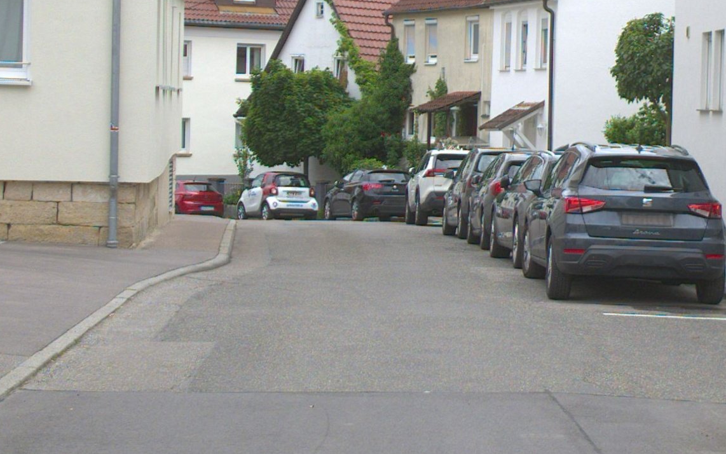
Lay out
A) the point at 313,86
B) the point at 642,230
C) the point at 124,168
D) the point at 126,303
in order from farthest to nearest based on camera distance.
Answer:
the point at 313,86
the point at 124,168
the point at 642,230
the point at 126,303

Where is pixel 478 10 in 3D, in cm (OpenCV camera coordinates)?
(343, -637, 6439)

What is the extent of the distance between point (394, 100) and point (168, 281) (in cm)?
4692

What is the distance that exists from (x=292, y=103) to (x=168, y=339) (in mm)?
55040

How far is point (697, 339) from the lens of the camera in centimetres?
1744

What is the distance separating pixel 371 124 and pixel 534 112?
11019mm

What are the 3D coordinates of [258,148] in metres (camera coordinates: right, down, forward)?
(-3.66, -2.72, 76.16)

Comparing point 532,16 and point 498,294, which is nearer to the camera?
point 498,294

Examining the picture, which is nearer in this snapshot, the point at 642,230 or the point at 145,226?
the point at 642,230

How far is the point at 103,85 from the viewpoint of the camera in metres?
26.8

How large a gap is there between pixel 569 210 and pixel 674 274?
1.34 m

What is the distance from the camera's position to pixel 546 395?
12.8m

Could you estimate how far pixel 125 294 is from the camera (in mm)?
19797

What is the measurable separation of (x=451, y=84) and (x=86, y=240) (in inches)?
1568

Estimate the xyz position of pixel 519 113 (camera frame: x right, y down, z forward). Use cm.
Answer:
(445, -321, 6176)

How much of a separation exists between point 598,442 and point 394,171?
150 feet

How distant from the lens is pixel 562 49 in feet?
191

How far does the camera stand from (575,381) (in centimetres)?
1367

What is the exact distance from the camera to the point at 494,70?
63.4m

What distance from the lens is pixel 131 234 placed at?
26890 millimetres

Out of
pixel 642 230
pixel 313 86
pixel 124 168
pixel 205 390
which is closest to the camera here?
pixel 205 390

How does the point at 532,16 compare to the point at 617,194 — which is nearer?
the point at 617,194

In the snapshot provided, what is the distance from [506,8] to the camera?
205 feet
